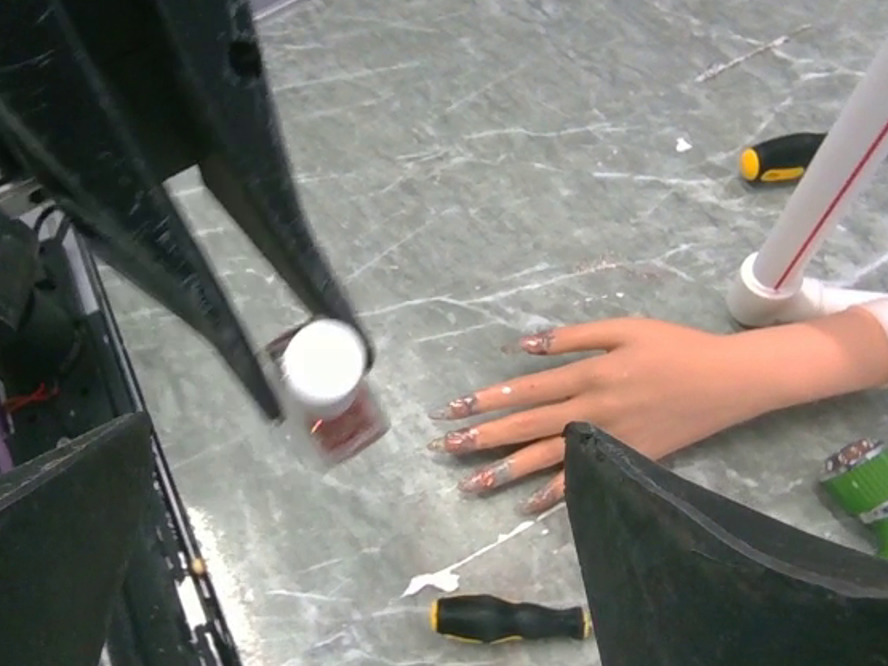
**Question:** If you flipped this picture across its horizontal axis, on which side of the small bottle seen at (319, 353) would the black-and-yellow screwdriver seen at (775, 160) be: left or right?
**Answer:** Right.

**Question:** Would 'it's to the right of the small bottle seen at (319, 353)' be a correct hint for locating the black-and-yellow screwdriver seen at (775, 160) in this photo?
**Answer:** Yes.

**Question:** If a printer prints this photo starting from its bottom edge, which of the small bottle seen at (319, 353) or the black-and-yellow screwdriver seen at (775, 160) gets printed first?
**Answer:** The small bottle.

